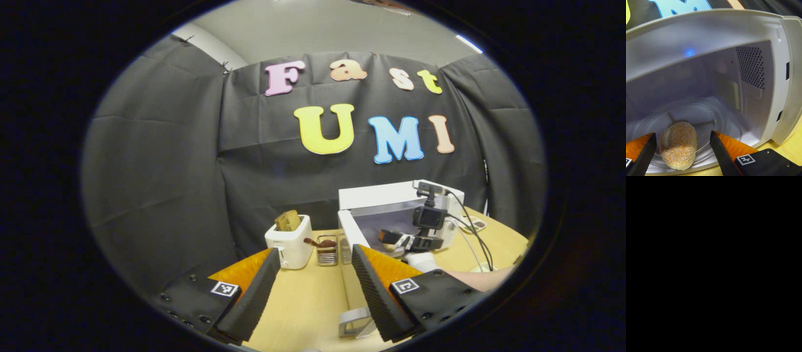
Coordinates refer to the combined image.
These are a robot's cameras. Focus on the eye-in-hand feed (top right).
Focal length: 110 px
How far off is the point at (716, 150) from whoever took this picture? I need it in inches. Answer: Approx. 4.5 in
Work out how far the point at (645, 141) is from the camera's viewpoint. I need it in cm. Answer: Approx. 9.6 cm
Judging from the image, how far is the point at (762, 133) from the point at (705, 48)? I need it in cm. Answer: Approx. 16.8 cm
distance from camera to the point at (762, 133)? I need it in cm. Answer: Approx. 15.4 cm
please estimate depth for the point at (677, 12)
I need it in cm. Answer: Approx. 39.1 cm
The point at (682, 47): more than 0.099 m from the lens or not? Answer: No
